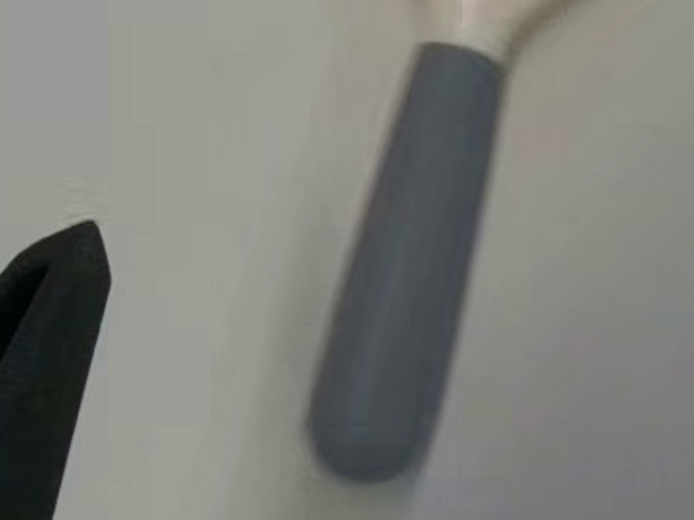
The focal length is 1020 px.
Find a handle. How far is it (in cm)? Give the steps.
Pixel: (380, 380)
Endpoints: (354, 480), (469, 47)
Size in the image = √((469 − 354)² + (480 − 47)²) = 448 px
Real size ≈ 8.5 cm
Distance = focal length × real size ÷ size in the image = 1020 × 8.5 ÷ 448 = 19.4 cm
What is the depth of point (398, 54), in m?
0.210
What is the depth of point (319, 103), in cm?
21.1
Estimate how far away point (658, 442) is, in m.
0.208
